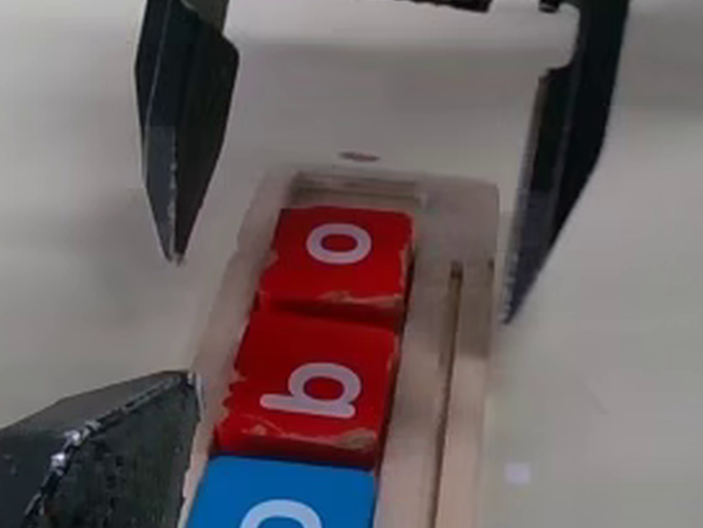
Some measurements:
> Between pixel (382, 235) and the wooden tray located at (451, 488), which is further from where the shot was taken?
pixel (382, 235)
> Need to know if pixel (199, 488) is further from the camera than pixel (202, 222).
no
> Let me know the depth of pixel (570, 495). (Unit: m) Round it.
roughly 0.19 meters
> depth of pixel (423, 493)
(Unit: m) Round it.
roughly 0.19 meters
